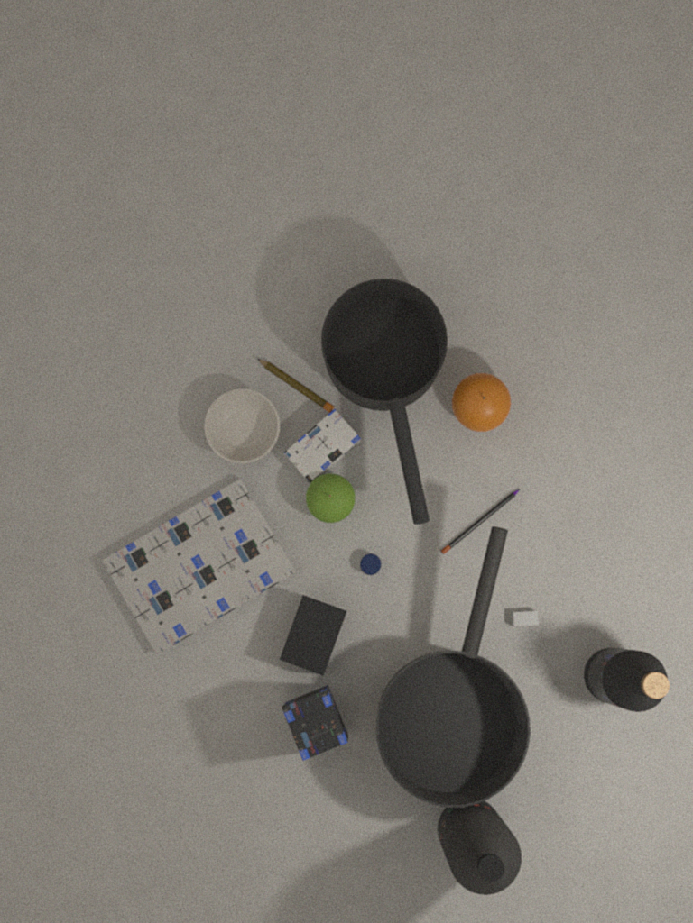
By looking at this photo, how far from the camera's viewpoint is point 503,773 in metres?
1.950

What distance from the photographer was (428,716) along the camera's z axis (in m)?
2.009

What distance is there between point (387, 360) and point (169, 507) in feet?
1.205

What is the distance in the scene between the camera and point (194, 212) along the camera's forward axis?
2.089 meters

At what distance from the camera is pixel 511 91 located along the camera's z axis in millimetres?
2105

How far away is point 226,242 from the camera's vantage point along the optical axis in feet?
6.836

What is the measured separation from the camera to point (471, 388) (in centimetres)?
199.0

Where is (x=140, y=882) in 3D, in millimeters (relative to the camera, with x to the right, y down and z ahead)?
(-279, 571, 1991)

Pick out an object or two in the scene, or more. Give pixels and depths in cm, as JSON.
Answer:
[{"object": "book", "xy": [198, 566], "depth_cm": 202.1}, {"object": "pot", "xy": [387, 360], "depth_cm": 206.1}]

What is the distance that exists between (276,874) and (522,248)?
93.3 cm

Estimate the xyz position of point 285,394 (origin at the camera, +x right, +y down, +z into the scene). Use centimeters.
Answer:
(-8.5, -9.4, 206.0)

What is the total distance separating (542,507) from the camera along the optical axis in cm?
204.2

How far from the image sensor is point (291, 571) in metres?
2.019

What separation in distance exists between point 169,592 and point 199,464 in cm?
18.3

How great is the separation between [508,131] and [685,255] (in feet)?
1.008
